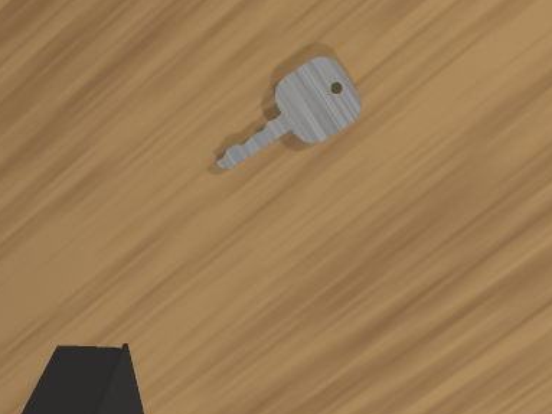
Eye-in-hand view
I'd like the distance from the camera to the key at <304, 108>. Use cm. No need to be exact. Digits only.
22
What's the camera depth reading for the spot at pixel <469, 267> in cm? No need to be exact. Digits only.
22
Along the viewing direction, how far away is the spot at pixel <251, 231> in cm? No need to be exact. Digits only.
23
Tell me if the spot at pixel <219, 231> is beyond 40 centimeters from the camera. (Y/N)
N
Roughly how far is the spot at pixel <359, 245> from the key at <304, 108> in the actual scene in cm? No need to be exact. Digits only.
5
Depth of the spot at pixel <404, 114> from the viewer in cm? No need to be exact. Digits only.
21
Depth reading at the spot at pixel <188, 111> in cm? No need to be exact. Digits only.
23
